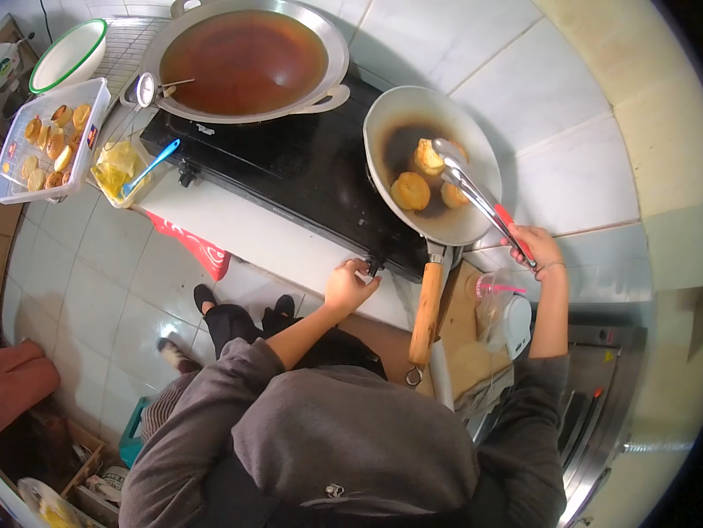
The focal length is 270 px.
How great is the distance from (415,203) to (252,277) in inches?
35.91

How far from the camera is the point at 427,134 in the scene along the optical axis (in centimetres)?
49.0

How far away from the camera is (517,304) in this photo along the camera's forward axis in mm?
692

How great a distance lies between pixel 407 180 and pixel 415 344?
0.866 ft

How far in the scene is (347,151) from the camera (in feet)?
1.740

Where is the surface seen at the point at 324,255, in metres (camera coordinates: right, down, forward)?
(-0.054, -0.017, 0.539)

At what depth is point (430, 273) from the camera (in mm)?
394

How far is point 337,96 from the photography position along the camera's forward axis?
13.12 inches

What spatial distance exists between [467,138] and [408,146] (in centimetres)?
14.6

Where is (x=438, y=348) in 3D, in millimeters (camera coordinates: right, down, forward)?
(209, 198, 592)

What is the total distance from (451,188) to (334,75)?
295mm

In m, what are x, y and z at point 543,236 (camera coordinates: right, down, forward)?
(0.303, -0.039, 0.344)

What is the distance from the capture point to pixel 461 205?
516mm

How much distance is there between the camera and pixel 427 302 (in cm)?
37.9

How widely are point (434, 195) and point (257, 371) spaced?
43.6cm

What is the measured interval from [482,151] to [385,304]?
1.292ft

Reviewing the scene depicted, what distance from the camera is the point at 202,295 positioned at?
1067mm

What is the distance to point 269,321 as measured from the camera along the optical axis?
1.123m
